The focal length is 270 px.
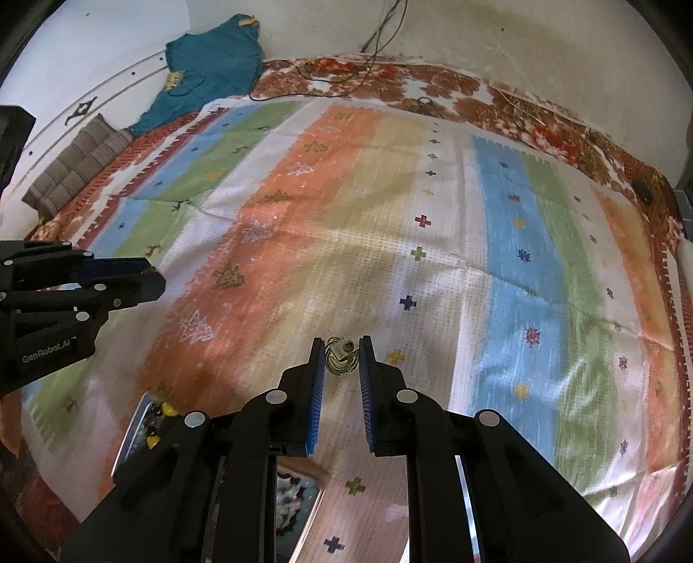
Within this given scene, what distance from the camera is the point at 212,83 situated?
1.842 feet

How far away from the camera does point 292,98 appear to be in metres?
0.548

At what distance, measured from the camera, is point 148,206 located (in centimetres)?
34.0

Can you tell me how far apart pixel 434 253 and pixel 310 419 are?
0.793 feet

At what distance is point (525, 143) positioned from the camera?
1.548 feet

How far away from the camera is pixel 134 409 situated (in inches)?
7.02

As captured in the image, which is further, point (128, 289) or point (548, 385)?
point (548, 385)

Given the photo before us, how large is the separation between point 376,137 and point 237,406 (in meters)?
0.453

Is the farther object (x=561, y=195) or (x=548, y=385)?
(x=561, y=195)

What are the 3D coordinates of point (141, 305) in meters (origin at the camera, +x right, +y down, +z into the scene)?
(-0.236, 0.025, 0.242)

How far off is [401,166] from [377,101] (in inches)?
12.11

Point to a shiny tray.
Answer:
(130, 442)

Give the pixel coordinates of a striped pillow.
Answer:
(74,169)

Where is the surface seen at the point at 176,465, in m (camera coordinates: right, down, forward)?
(-0.046, 0.050, 0.049)

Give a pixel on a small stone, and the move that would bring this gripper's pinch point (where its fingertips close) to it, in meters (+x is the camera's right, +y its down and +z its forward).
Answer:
(342, 356), offset (-0.002, -0.001, -0.001)

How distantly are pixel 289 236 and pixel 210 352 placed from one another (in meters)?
0.156

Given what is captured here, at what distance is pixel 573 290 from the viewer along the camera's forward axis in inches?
9.98

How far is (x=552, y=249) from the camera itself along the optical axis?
0.290 m

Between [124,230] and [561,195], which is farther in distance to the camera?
[561,195]

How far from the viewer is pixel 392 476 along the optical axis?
0.162m
